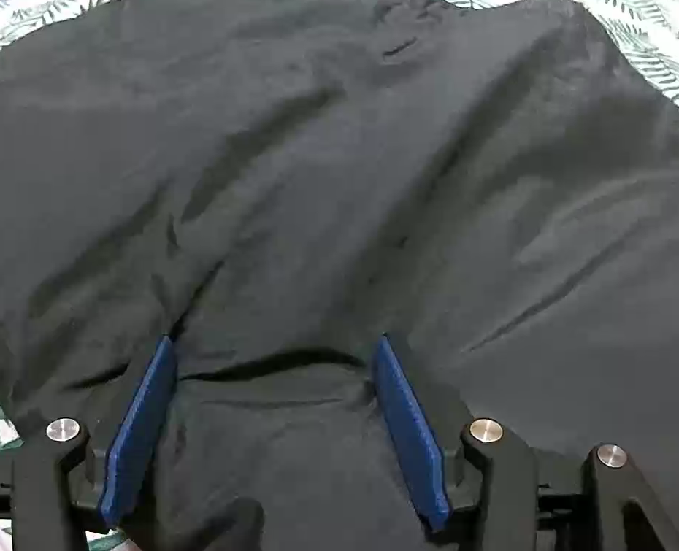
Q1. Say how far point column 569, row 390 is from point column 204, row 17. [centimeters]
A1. ~27.2 cm.

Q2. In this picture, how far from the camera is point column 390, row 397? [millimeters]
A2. ~103 mm.

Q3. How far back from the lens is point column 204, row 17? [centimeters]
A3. ~23.6 cm.

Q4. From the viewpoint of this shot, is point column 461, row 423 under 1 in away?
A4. No.

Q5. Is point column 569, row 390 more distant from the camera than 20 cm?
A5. No.

